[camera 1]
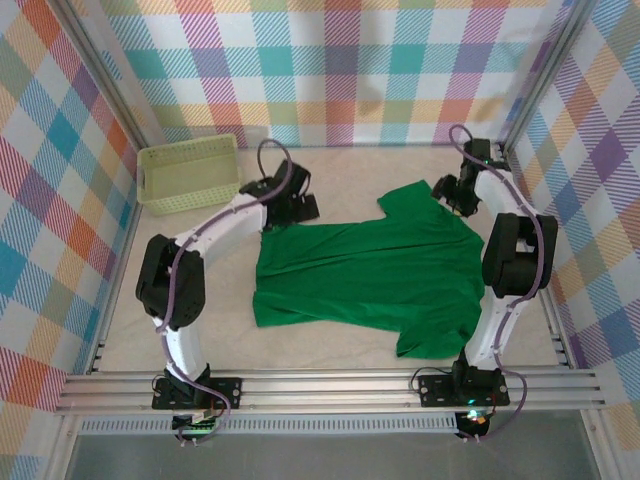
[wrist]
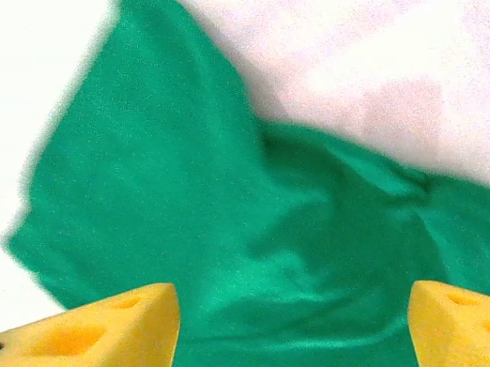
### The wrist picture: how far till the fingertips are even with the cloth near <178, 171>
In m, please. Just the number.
0.091

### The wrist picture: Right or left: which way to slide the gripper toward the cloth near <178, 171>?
left

